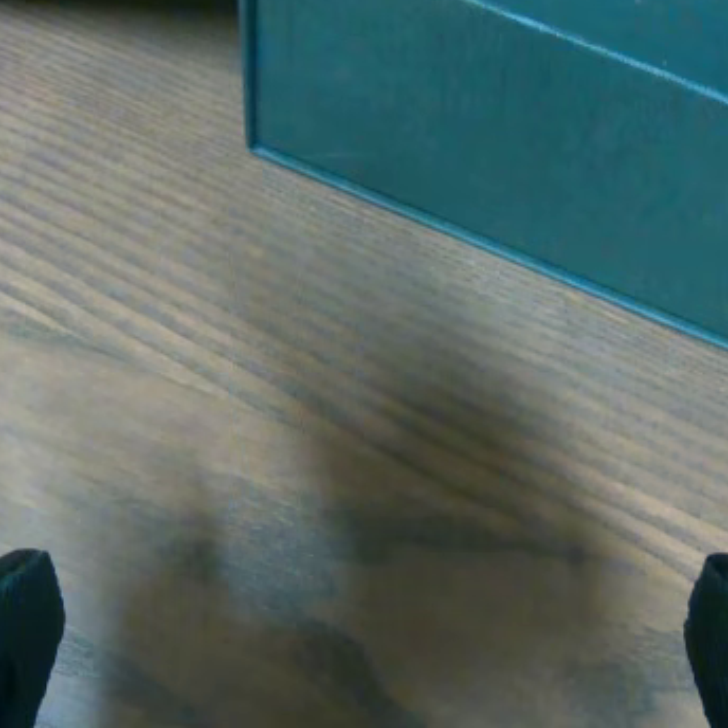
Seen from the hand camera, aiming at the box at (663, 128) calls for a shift up.
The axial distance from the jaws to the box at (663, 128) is 11 cm.
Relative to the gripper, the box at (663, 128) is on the right.
